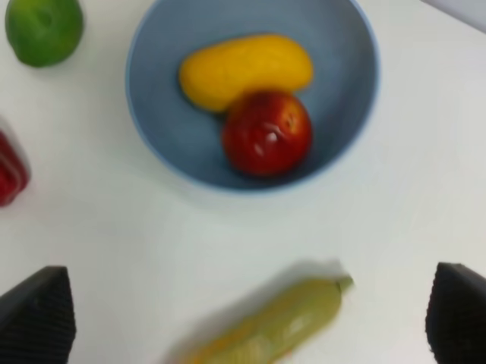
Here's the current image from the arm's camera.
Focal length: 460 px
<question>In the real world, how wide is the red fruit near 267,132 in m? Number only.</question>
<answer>0.072</answer>
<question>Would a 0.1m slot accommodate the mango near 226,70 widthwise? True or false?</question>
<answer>true</answer>
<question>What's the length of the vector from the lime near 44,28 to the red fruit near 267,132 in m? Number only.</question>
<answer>0.212</answer>
